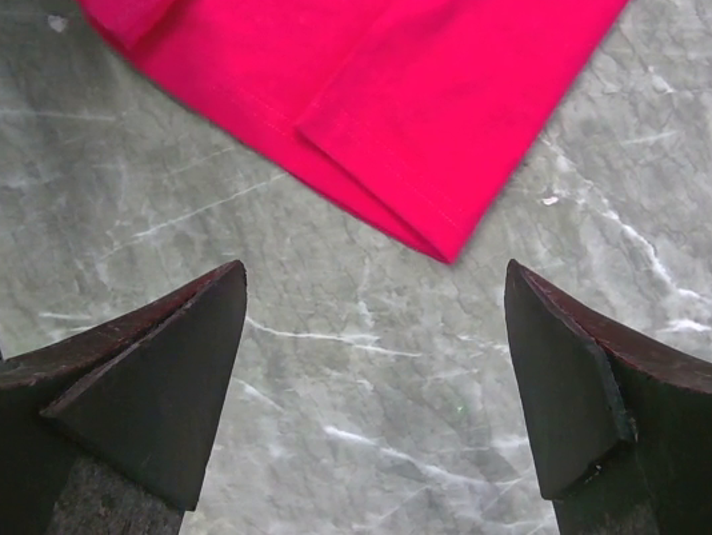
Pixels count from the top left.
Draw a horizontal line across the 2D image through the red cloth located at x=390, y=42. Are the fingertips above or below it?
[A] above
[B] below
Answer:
[B] below
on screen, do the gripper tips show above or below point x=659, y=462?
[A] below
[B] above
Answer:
[B] above
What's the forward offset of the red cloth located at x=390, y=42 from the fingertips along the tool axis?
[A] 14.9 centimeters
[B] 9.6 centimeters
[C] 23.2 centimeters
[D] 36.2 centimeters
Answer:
[A] 14.9 centimeters
